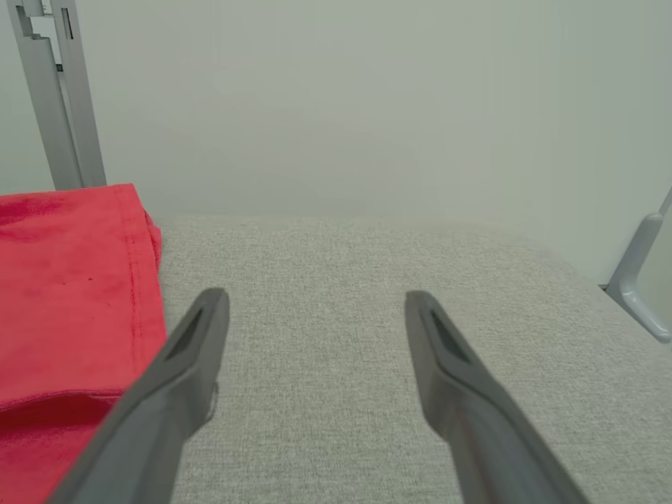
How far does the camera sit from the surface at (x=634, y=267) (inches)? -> 35.2
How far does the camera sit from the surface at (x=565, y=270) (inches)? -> 15.7
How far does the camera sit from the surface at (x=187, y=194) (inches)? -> 26.9
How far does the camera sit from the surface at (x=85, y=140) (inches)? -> 24.3
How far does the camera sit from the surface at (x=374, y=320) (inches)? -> 11.2
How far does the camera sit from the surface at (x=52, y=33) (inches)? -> 21.4
